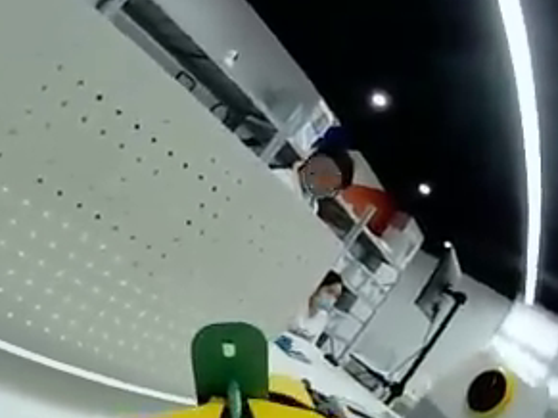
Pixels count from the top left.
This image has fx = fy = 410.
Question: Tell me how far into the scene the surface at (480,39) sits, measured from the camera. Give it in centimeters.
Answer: 241.9

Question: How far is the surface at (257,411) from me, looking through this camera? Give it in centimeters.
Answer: 9.3

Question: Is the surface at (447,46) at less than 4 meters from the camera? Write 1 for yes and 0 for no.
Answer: 1

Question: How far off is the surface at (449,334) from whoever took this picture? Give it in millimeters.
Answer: 5506

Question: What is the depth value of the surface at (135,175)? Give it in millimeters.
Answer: 417

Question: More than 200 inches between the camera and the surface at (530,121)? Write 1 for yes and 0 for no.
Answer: 0

